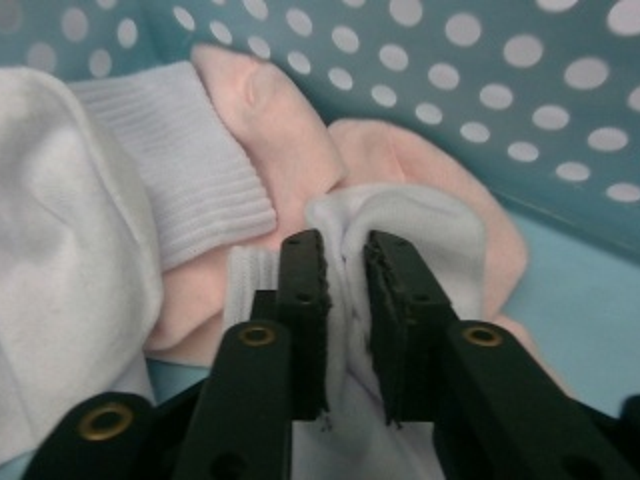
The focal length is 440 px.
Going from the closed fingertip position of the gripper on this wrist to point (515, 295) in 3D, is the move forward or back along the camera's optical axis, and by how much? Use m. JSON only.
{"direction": "forward", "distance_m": 0.023}

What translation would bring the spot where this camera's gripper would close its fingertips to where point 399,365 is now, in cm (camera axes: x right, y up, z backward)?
(0.9, -1.4, 3.4)

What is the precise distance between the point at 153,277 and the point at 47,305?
27mm

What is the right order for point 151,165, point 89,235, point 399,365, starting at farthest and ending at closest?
point 151,165 > point 89,235 > point 399,365

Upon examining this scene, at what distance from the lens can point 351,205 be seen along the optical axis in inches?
4.31

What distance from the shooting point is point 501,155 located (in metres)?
0.134

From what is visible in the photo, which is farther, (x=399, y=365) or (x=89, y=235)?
(x=89, y=235)

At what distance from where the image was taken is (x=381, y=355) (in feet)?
0.285

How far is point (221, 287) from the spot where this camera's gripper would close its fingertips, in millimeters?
32

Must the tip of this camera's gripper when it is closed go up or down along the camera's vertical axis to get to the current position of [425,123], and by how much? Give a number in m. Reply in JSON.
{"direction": "up", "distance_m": 0.045}

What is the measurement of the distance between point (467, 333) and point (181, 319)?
75mm

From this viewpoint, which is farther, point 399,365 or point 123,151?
point 123,151

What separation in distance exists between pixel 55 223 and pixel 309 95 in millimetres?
89

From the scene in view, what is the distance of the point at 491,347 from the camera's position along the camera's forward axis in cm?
6.8

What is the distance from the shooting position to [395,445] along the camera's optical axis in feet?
0.294

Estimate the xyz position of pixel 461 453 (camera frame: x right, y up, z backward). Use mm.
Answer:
(22, -33, -67)

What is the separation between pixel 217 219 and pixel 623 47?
102 mm

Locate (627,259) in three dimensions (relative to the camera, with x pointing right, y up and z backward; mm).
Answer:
(97, -6, -140)

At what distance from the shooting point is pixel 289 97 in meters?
0.132

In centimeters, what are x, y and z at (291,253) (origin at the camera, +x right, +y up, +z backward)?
(-0.6, -0.3, -9.5)

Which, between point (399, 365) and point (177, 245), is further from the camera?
point (177, 245)

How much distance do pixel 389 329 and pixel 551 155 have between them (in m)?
0.080

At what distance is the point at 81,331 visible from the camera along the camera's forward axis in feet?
0.328

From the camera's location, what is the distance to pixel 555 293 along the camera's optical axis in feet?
0.447

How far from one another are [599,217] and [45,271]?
0.157 m

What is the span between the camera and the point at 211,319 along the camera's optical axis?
116mm

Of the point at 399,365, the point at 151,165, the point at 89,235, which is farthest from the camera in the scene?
the point at 151,165
